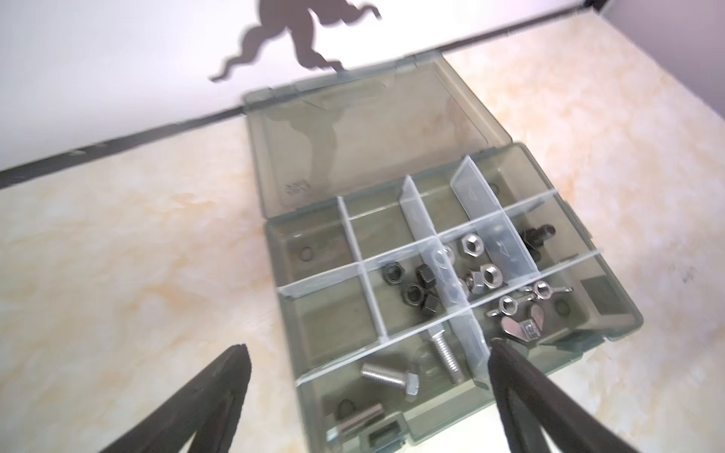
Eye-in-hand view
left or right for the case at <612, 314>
right
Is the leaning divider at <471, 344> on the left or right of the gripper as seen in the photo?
right
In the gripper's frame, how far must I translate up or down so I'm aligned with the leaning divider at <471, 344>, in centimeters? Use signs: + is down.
10.5
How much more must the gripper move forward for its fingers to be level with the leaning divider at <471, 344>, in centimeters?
8.9
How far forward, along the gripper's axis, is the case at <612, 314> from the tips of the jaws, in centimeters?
11.3
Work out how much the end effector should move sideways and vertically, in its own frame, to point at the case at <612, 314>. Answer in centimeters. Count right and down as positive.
23.9, 10.0
